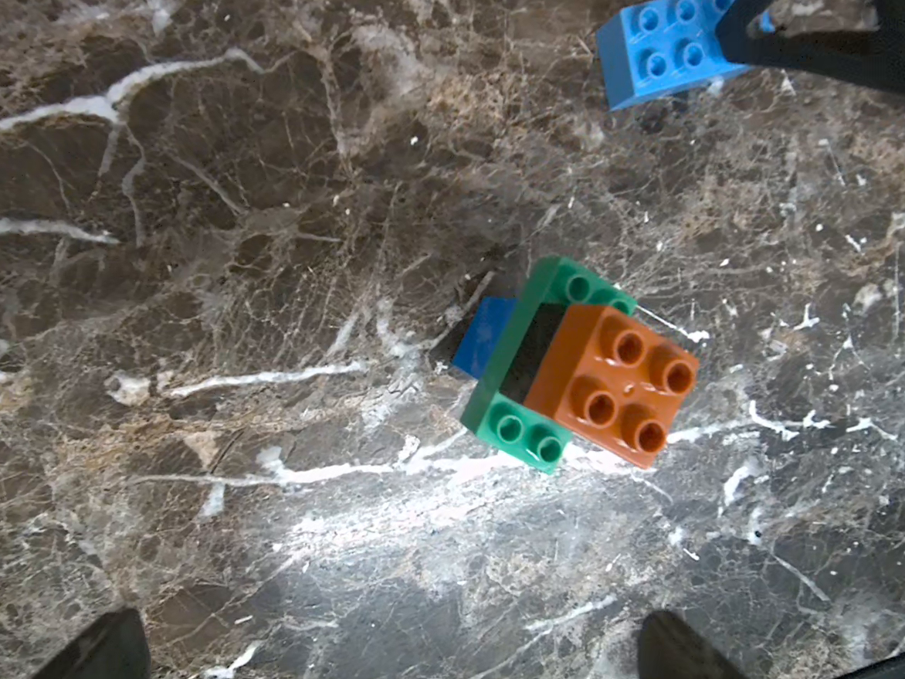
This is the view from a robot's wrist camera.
lateral correction for the black brick at pixel 533,356: right
up-down alignment to the black brick at pixel 533,356, tool frame: up: 0.01 m
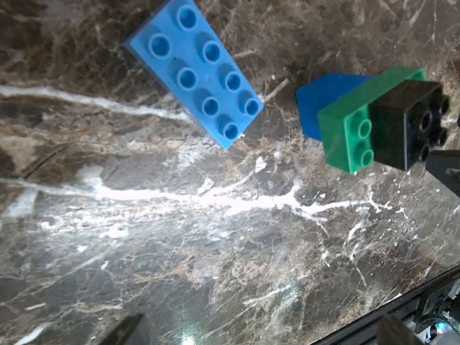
lateral correction for the flat blue oblong brick at pixel 194,68: left
up-down alignment to the flat blue oblong brick at pixel 194,68, tool frame: up: 0.07 m
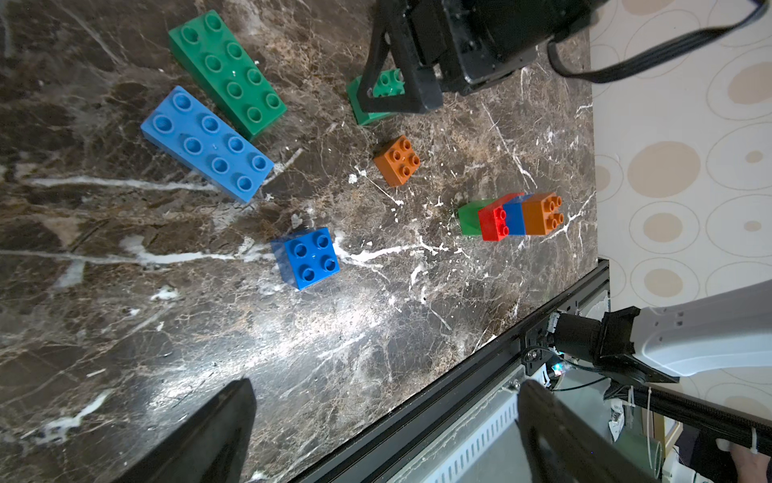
lateral correction for the lego: left
